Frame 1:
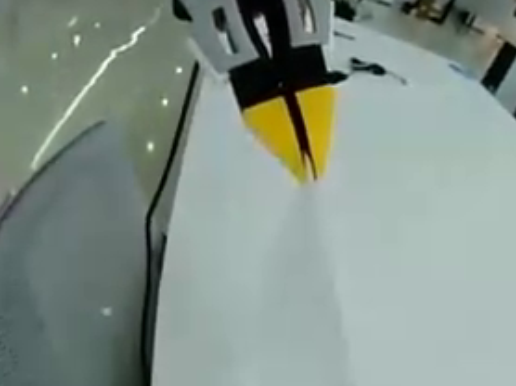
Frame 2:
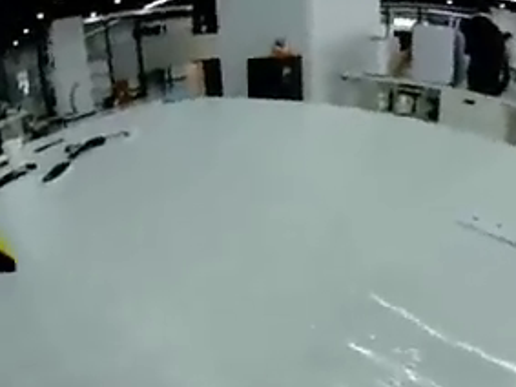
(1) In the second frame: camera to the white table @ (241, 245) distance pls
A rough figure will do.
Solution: About 434 mm.
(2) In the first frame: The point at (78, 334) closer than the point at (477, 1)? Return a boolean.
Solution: True
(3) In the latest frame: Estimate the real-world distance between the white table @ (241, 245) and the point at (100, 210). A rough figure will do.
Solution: About 277 mm.
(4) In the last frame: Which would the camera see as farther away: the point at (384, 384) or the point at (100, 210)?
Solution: The more distant is the point at (100, 210).
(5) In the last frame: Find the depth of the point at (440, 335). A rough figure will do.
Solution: I'd say 274 mm.
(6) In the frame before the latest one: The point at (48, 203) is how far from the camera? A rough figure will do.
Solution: Around 306 mm.
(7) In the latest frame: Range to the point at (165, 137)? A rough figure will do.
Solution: It's 1013 mm away.
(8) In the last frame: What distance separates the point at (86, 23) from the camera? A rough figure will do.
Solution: 5155 mm from the camera.
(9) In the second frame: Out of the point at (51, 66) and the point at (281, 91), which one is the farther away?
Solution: The point at (51, 66) is deeper.
